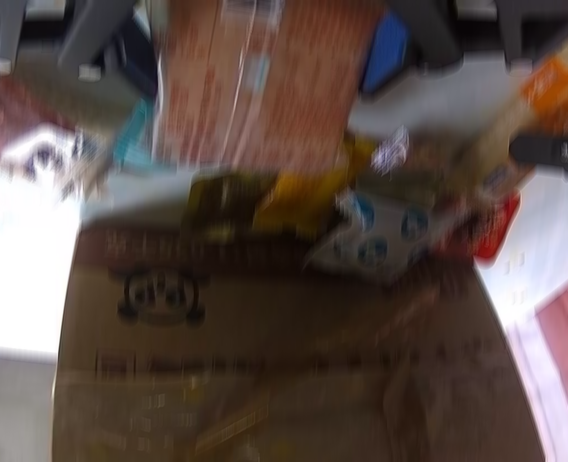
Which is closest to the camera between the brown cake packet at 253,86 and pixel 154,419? The brown cake packet at 253,86
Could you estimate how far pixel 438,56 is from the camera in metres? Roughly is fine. 0.08 metres
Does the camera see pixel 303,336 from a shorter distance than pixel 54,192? No
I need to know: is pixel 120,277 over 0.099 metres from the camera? Yes
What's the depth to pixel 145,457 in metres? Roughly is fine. 0.16 metres
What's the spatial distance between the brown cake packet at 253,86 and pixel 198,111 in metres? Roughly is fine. 0.02 metres
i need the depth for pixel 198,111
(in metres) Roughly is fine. 0.12 metres
